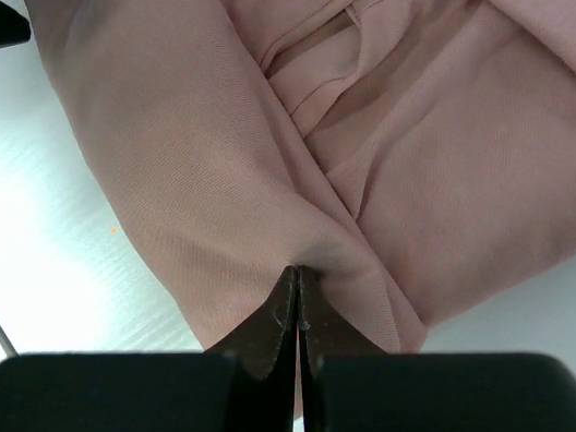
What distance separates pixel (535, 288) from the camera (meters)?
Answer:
0.150 m.
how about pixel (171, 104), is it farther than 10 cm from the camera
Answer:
Yes.
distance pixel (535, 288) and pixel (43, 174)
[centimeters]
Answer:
21.5 cm.
